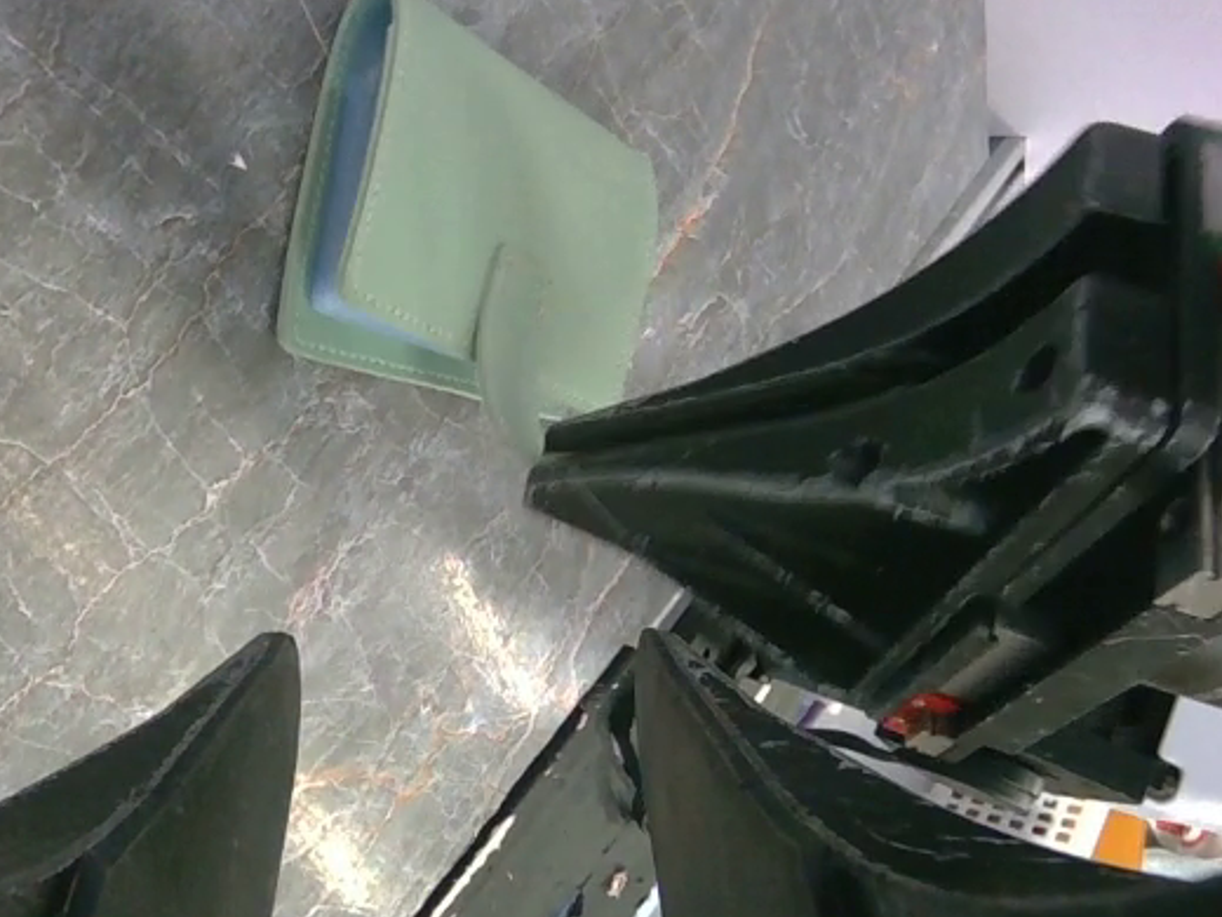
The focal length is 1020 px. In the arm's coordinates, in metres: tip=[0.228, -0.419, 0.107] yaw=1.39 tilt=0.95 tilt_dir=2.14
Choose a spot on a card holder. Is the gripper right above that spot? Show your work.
Card holder: pixel (471, 243)
Where the gripper would land: (137, 518)
Error right in the image ≈ 0.074 m
Error up in the image ≈ 0.054 m
Image right, in the arm's axes = (cos(yaw), sin(yaw)) = (cos(1.39), sin(1.39)) = (0.180, 0.984)
Image up, in the arm's axes = (-sin(yaw), cos(yaw)) = (-0.984, 0.180)
Move = error right · image right + error up · image up = 0.074 · (0.180, 0.984) + 0.054 · (-0.984, 0.180) = (-0.040, 0.083) m
Goal = tip + move = (0.228, -0.419) + (-0.040, 0.083) = (0.188, -0.336) m
Distance to move = √((-0.040)² + 0.083²) = 0.092 m
Lined up (within 0.02 m)? 0.092 ≥ 0.02, so no
